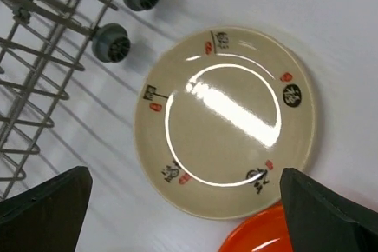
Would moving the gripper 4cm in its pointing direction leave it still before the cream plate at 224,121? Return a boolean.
True
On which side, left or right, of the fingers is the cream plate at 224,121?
Right.
